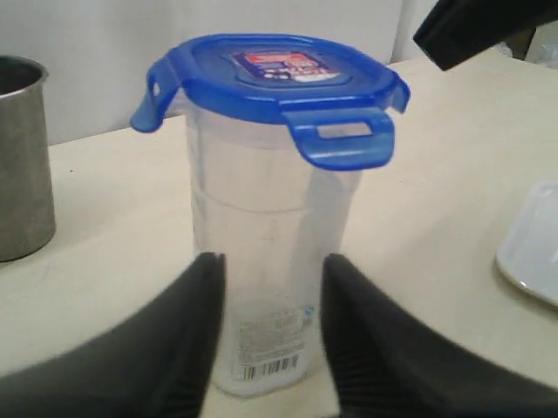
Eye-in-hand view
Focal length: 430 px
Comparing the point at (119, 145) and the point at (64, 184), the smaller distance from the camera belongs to the point at (64, 184).
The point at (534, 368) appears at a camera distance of 26.3 cm.
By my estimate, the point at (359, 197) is 40.9 cm from the camera.
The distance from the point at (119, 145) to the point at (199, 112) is 33.6 cm.
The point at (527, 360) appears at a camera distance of 26.7 cm.
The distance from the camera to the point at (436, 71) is 77.4 cm.
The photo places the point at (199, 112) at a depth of 14.5 cm.
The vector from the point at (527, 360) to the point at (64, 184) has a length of 38.0 cm.
